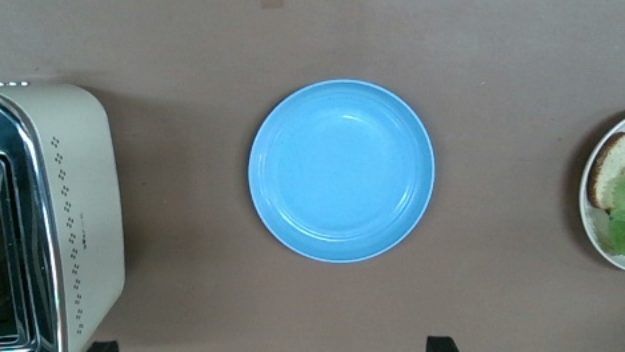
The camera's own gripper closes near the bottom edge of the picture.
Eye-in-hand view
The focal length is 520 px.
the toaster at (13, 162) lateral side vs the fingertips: left
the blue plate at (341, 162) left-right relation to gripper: right
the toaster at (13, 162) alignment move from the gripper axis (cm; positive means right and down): (-20.5, -3.9)
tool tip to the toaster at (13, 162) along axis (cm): 21.3
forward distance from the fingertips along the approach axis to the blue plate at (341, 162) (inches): 15.9
